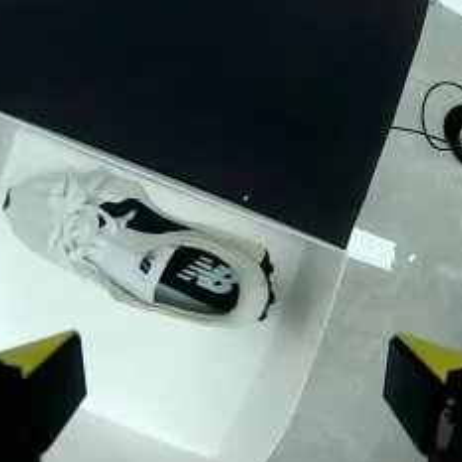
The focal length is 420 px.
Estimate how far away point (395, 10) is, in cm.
44.5
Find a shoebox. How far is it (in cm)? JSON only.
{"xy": [185, 413], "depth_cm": 44.2}
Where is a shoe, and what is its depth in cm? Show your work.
Location: (92, 223)
Edge pixels: (115, 298), (159, 211)
Span in the image = √((159 − 115)² + (298 − 211)²) = 97 px
Physical span ≈ 9.1 cm
Depth = focal length × physical span ÷ span in the image = 420 × 9.1 ÷ 97 = 39.4 cm
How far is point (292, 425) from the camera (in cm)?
118.9
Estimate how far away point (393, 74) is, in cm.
44.3
